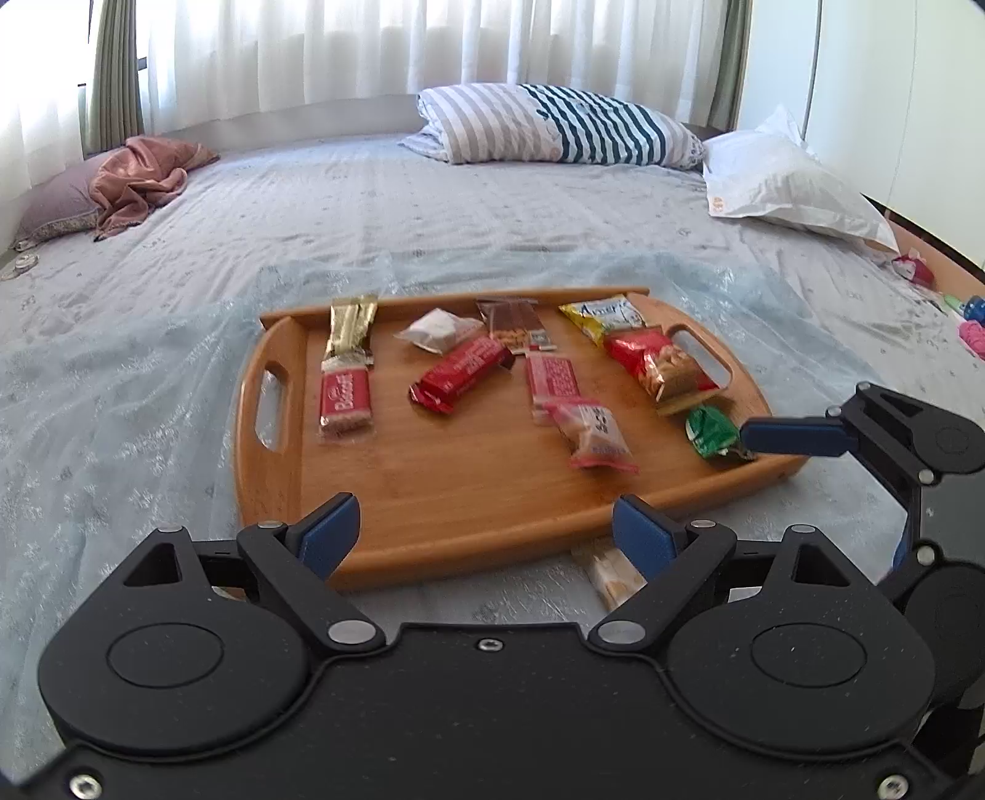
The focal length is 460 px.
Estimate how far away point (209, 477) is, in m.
0.24
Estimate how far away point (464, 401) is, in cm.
31.3
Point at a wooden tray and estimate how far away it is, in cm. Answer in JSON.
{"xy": [430, 492], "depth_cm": 25.2}
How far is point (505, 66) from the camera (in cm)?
130.0
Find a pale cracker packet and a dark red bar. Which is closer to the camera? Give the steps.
Pale cracker packet: at (609, 572), depth ~ 21.0 cm
Dark red bar: at (458, 372), depth ~ 31.1 cm
Depths: 21.0 < 31.1
Answer: pale cracker packet
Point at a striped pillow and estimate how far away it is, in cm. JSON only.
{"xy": [554, 124], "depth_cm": 107.9}
